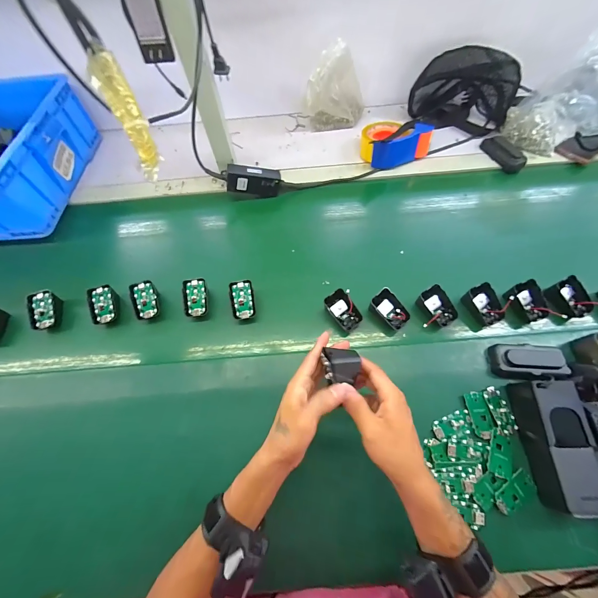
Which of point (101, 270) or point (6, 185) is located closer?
point (6, 185)

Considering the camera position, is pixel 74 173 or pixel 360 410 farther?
pixel 74 173

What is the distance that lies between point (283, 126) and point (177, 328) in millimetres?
609

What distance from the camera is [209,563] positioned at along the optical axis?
0.993 ft

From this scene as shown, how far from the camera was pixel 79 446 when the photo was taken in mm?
441

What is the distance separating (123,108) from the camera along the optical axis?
17.6 cm

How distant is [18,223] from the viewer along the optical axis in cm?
58.8

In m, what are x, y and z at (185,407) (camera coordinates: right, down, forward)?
(-0.184, 0.176, 0.456)

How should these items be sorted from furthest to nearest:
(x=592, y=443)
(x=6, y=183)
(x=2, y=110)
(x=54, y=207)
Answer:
(x=2, y=110) → (x=54, y=207) → (x=6, y=183) → (x=592, y=443)

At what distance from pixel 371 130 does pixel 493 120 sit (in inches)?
13.23

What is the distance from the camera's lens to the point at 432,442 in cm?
40.6

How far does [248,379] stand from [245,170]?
426 mm

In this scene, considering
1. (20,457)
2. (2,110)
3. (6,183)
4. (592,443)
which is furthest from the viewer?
(2,110)

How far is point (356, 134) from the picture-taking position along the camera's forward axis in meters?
0.732

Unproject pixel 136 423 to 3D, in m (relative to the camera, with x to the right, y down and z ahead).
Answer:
(-0.266, 0.203, 0.456)

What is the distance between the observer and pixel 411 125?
656 millimetres

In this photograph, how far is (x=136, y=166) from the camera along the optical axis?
0.718 metres

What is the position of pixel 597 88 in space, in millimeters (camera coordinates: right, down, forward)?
(589, -415, 551)

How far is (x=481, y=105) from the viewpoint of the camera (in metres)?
0.744

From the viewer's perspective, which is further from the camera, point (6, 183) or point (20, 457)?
point (6, 183)

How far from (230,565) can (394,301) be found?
40.5 centimetres

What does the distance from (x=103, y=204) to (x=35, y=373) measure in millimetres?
407

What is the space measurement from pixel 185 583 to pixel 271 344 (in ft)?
0.988
